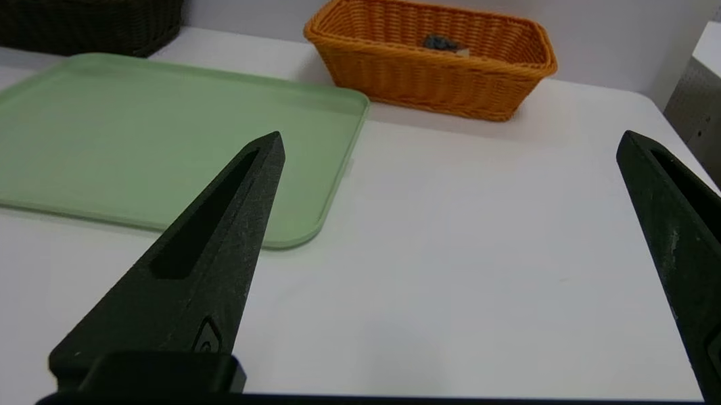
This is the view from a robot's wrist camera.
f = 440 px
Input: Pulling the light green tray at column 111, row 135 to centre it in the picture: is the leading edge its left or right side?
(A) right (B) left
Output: A
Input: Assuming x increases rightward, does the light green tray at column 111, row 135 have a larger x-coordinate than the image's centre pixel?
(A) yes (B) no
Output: B
